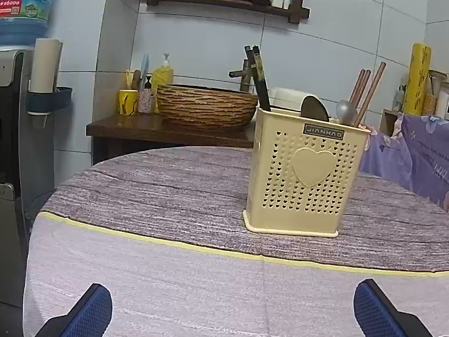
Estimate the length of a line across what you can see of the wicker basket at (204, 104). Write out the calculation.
Real span ≈ 13.8 cm
Edge pixels: (203, 129), (207, 88)
Span in pixels = sqrt((207 - 203)^2 + (129 - 88)^2) = 41 px
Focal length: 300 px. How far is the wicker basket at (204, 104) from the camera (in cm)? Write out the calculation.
Distance = focal length * real span / span in pixels = 300 * 13.8 / 41 = 101.0 cm
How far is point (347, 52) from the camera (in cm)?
129.0
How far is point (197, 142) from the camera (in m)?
0.958
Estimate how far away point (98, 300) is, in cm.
9.7
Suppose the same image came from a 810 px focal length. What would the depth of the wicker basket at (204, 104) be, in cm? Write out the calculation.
Distance = focal length * real span / span in pixels = 810 * 13.8 / 41 = 272.6 cm
